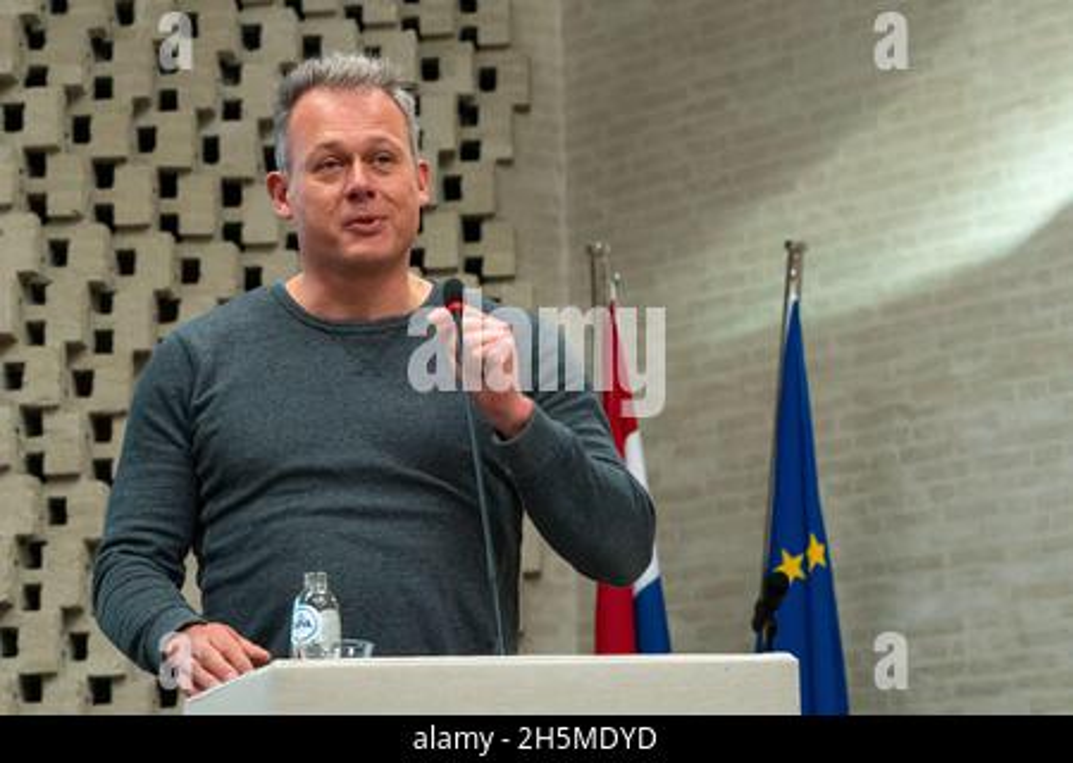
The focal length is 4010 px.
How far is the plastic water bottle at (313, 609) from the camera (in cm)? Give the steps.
Edges: (316, 571), (315, 658)
Actual size ≈ 9.6 cm
Size in the image = √((316 - 315)² + (658 - 571)²) = 87 px
Depth = focal length · actual size / size in the image = 4010 · 9.6 / 87 = 442.5 cm
